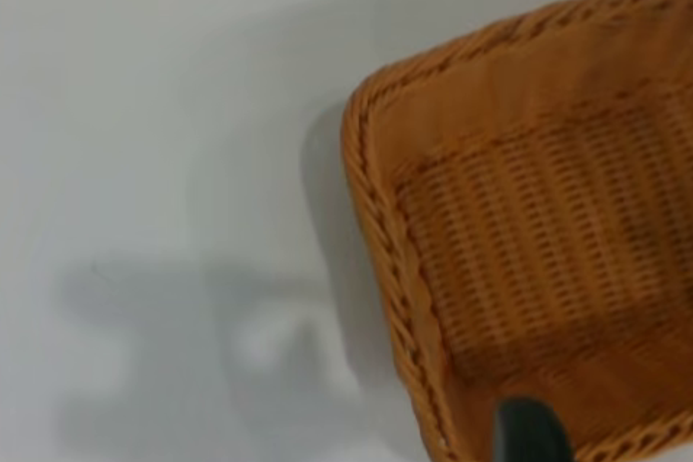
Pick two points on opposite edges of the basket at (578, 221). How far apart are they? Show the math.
True size ≈ 20.6 cm
Edges: (561, 1), (680, 443)
Size in pixels = √((680 − 561)² + (443 − 1)²) = 458 px
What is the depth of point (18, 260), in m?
0.458
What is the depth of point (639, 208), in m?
0.488
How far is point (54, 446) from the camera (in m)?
0.452
